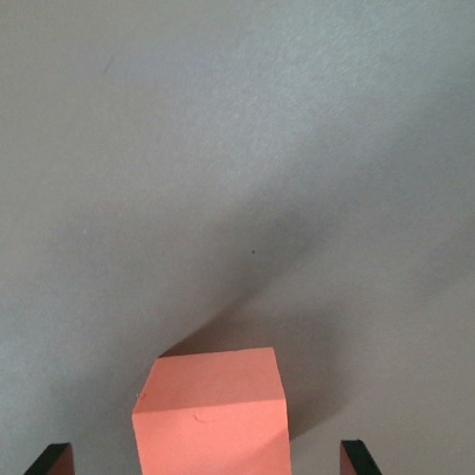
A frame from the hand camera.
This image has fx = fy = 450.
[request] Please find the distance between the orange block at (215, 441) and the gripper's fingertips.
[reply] 3 mm away.
